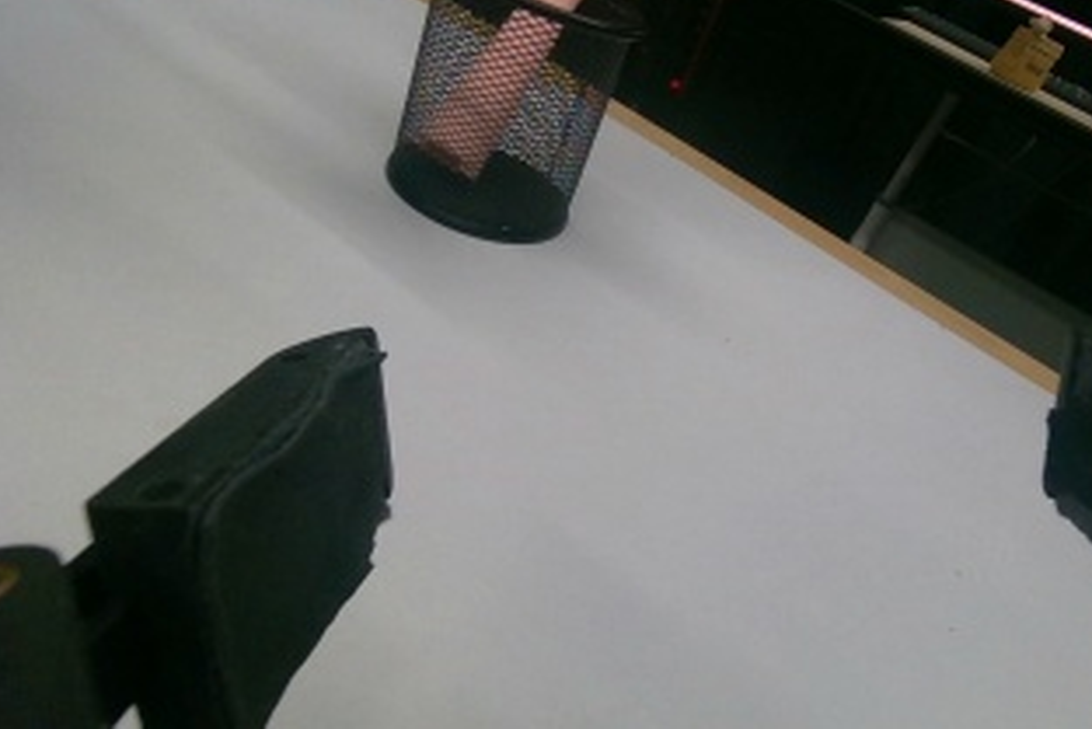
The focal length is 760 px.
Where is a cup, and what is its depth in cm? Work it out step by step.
Position in the image: (518, 61)
Edges: (446, 225), (533, 1)
Span in pixels = sqrt((533 - 446)^2 + (225 - 1)^2) = 240 px
Real span: about 9.6 cm
Distance from the camera = focal length * real span / span in pixels = 760 * 9.6 / 240 = 30.4 cm
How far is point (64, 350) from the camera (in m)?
0.191
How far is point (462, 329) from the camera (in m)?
0.262
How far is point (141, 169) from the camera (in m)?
0.264
